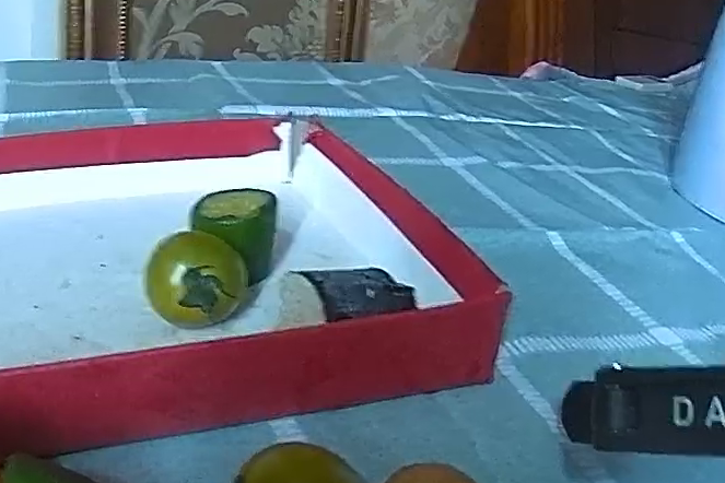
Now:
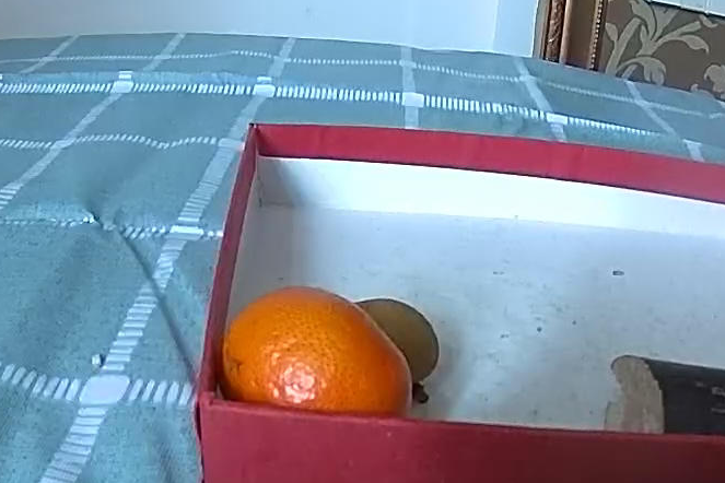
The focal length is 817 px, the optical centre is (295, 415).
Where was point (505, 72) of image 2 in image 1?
out of view
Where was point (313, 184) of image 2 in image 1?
out of view
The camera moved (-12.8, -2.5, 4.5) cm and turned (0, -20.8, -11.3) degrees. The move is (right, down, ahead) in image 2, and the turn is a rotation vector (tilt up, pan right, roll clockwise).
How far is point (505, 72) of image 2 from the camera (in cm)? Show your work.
Same point in image 1: out of view, so can't triangulate
Depth by eye ≈ 54.1 cm
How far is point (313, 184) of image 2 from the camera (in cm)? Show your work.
Same point in image 1: out of view, so can't triangulate
Depth by eye ≈ 31.4 cm
